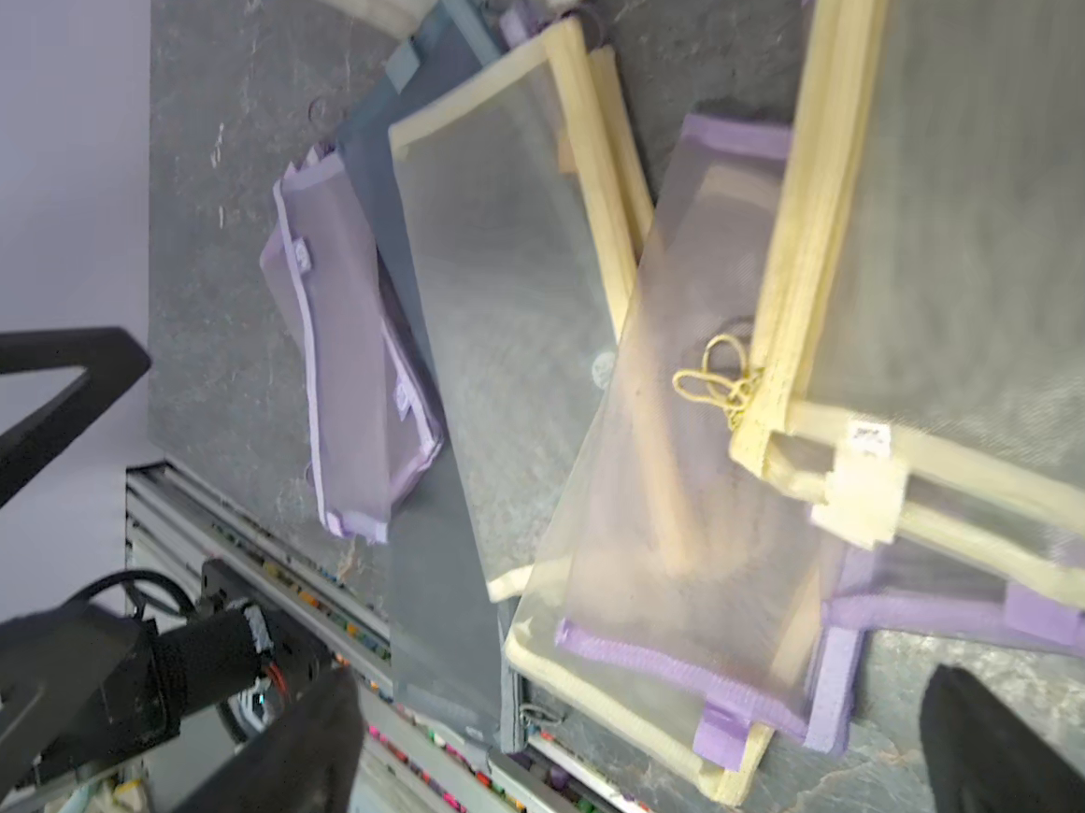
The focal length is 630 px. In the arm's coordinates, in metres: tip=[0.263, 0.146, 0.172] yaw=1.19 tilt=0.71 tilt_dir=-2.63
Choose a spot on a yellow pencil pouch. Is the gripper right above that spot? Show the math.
Yellow pencil pouch: pixel (999, 195)
Where the gripper would land: (863, 513)
Error right in the picture ~ 0.035 m
Error up in the picture ~ 0.090 m
Picture right, in the arm's axes = (cos(yaw), sin(yaw)) = (cos(1.19), sin(1.19)) = (0.372, 0.928)
Picture up, in the arm's axes = (-sin(yaw), cos(yaw)) = (-0.928, 0.372)
Move = error right * picture right + error up * picture up = 0.035 * (0.372, 0.928) + 0.090 * (-0.928, 0.372) = (-0.070, 0.066) m
Target = tip + move = (0.263, 0.146) + (-0.070, 0.066) = (0.193, 0.212) m
Distance to move = sqrt((-0.070)**2 + 0.066**2) = 0.096 m
Lined up (within 0.02 m)? 0.096 >= 0.02, so no
